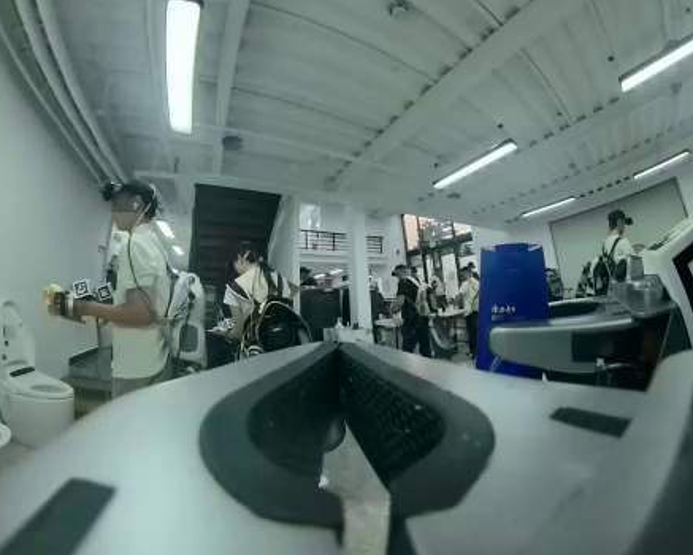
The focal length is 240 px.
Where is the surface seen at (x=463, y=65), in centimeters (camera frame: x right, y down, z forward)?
(99.1, -164.9, 135.8)

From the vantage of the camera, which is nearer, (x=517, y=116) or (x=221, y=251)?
(x=517, y=116)

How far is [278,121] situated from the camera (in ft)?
6.694

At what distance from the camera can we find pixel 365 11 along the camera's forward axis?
980mm

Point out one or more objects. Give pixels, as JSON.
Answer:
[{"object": "bottle", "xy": [516, 289]}]

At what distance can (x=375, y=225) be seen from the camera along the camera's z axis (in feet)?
15.721

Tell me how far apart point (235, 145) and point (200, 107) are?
0.565m

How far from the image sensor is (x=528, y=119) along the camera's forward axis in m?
2.016

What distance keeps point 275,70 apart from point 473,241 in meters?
4.602

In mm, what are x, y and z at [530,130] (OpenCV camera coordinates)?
(2344, -1698, 2215)

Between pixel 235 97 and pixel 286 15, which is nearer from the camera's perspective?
pixel 286 15

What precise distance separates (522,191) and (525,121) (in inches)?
93.67

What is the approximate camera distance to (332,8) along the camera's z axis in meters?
0.945

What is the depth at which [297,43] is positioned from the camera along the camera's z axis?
119.8cm

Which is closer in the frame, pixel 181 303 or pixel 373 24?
pixel 181 303

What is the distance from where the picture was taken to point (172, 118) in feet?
4.384

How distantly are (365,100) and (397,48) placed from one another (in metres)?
0.612

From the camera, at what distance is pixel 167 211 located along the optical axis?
328.9cm
